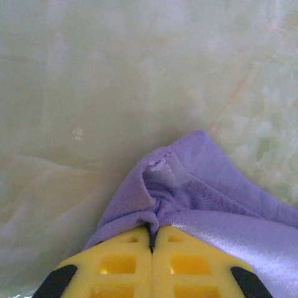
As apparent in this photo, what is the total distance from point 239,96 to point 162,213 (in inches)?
2.67

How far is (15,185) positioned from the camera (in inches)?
2.89

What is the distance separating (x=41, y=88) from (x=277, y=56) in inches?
4.65

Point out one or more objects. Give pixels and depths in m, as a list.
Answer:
- purple cloth (199, 192): 0.109 m

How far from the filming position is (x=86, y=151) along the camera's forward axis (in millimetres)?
83

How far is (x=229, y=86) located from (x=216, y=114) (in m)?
0.015

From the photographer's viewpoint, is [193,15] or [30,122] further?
[193,15]

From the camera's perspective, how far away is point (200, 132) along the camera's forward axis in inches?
4.16

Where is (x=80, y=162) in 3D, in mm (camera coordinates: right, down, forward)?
(-23, 5, 83)

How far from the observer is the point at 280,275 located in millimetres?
138

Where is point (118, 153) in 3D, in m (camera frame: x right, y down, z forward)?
(-0.011, 0.002, 0.090)

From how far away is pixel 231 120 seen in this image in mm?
118

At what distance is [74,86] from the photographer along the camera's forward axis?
77 millimetres

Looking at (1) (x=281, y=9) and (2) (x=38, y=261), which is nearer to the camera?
(2) (x=38, y=261)

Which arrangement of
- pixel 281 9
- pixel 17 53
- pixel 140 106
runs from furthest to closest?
pixel 281 9 > pixel 140 106 > pixel 17 53

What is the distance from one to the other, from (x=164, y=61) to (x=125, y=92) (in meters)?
0.020

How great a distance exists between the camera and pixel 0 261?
2.96 inches

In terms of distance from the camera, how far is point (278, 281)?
139 millimetres
